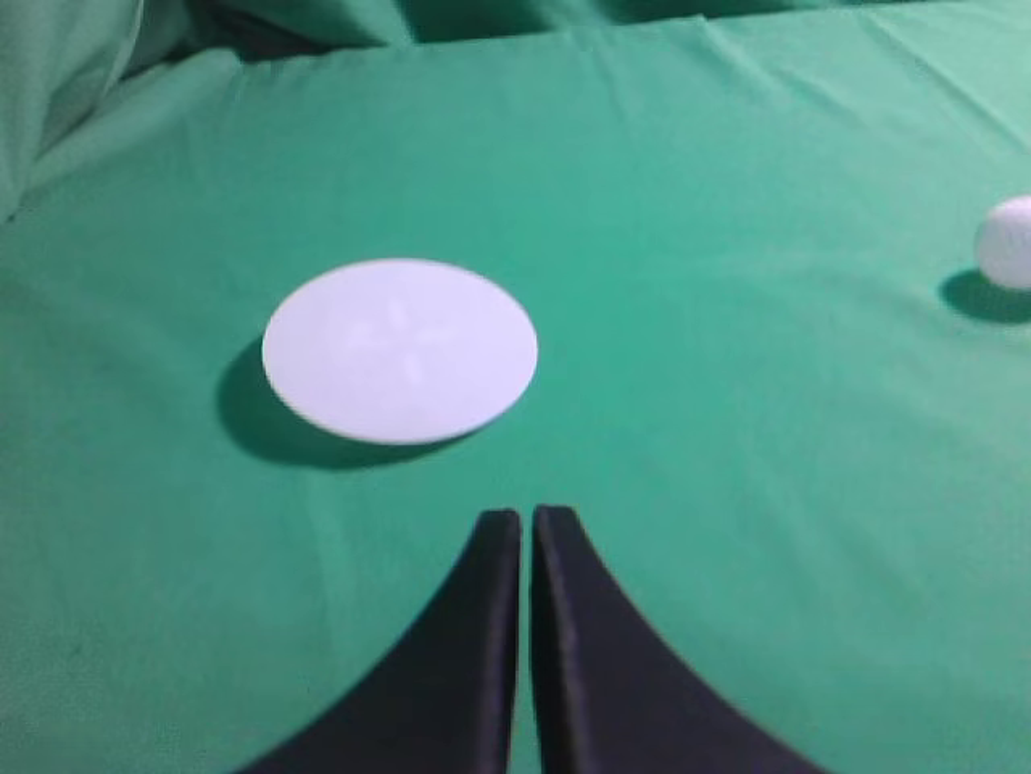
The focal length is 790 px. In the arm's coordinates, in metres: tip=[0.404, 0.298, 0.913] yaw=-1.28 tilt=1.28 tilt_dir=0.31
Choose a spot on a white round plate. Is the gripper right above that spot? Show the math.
White round plate: pixel (392, 350)
Where the gripper would land: below the picture
Gap right in the picture ≈ -0.063 m
Gap up in the picture ≈ 0.196 m
Picture right, in the arm's axes = (cos(yaw), sin(yaw)) = (cos(-1.28), sin(-1.28)) = (0.287, -0.958)
Picture up, in the arm's axes = (-sin(yaw), cos(yaw)) = (0.958, 0.287)
Move = gap right × picture right + gap up × picture up = -0.063 × (0.287, -0.958) + 0.196 × (0.958, 0.287) = (0.170, 0.117) m
Goal = tip + move = (0.404, 0.298) + (0.170, 0.117) = (0.574, 0.415) m
Distance to move = √(0.170² + 0.117²) = 0.206 m
Lined up (within 0.02 m)? 0.206 ≥ 0.02, so no
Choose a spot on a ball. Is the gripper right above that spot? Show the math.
Ball: pixel (1004, 237)
Where the gripper would land: below the picture
Gap right in the picture ≈ 0.198 m
Gap up in the picture ≈ 0.225 m
Picture right, in the arm's axes = (cos(yaw), sin(yaw)) = (cos(-1.28), sin(-1.28)) = (0.287, -0.958)
Picture up, in the arm's axes = (-sin(yaw), cos(yaw)) = (0.958, 0.287)
Move = gap right × picture right + gap up × picture up = 0.198 × (0.287, -0.958) + 0.225 × (0.958, 0.287) = (0.272, -0.125) m
Goal = tip + move = (0.404, 0.298) + (0.272, -0.125) = (0.676, 0.173) m
Distance to move = √(0.272² + (-0.125)²) = 0.299 m
Lined up (within 0.02 m)? 0.299 ≥ 0.02, so no
